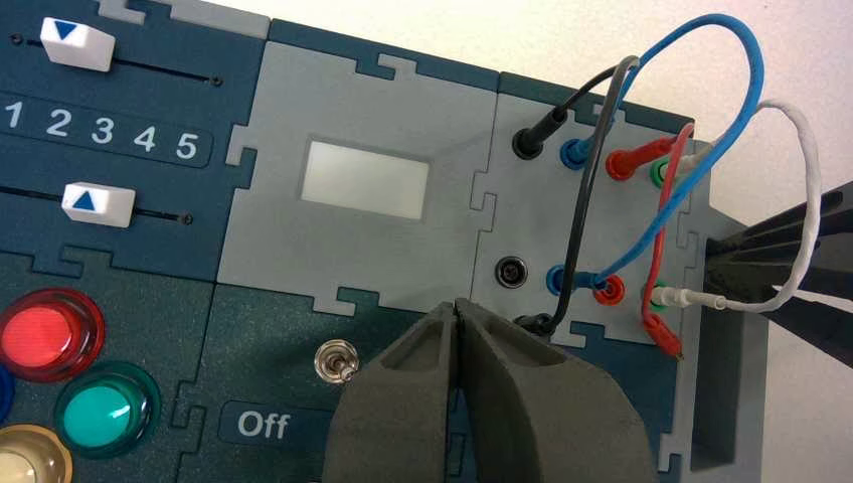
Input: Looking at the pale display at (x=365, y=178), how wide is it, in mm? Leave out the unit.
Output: 24
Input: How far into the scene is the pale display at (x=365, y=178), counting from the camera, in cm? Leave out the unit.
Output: 17.4
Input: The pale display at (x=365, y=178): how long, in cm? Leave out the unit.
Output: 4.8
